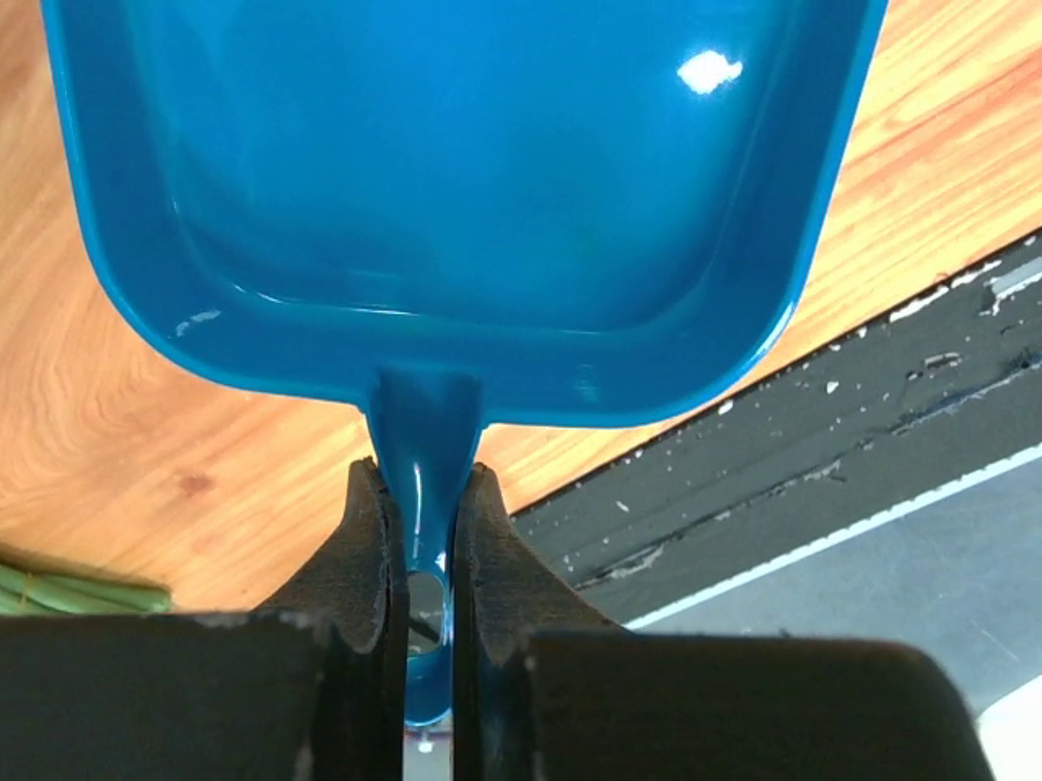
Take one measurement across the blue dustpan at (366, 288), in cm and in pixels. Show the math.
Actual size ≈ 11.2 cm
Edge pixels: (106, 288), (800, 288)
Size in pixels = 800 − 106 = 694 px
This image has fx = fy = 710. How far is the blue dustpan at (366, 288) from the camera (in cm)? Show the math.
Depth = focal length × actual size / size in pixels = 710 × 11.2 / 694 = 11.5 cm
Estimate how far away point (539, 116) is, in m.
0.114
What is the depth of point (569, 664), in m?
0.032
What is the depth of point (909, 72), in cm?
21.2
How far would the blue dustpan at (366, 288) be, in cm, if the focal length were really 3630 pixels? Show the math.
Depth = focal length × actual size / size in pixels = 3630 × 11.2 / 694 = 58.6 cm
